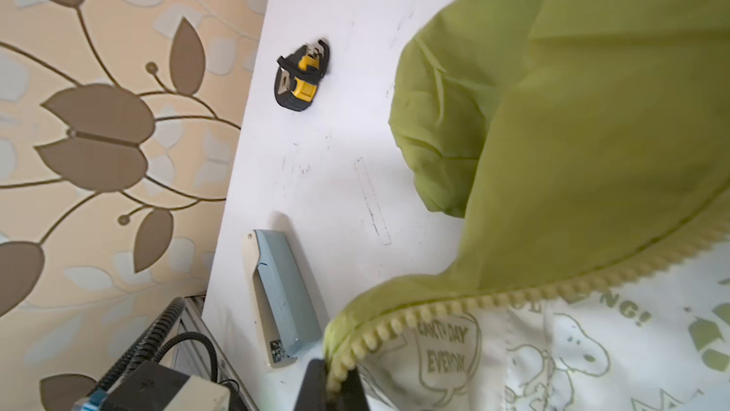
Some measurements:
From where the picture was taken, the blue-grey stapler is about 13.6 inches away.
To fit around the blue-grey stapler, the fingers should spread 2.5 inches.
